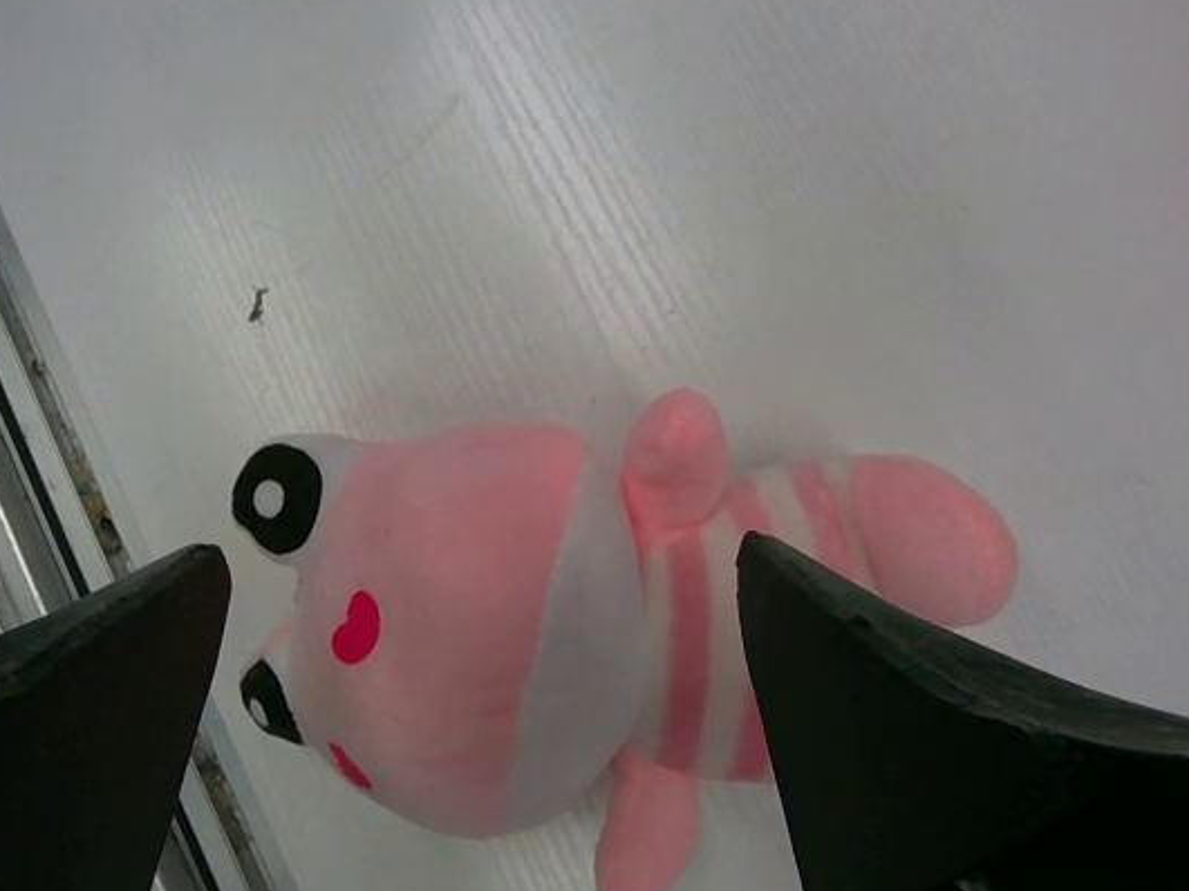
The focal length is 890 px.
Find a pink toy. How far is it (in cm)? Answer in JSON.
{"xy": [513, 630], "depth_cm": 18.9}
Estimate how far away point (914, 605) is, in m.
0.20
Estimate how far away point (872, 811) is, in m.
0.09
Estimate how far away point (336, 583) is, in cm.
20.2
